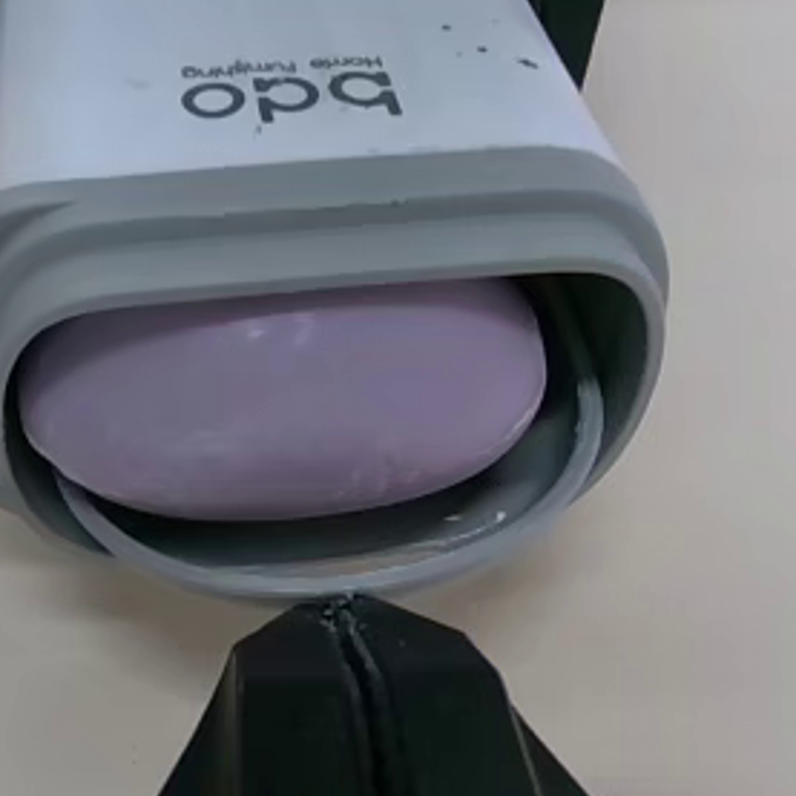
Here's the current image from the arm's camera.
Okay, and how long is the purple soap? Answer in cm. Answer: I'd say 4.9 centimetres.
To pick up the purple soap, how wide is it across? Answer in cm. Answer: Around 2.0 centimetres, I'd say.
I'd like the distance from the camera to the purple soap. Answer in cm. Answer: Somewhere near 10.1 centimetres.
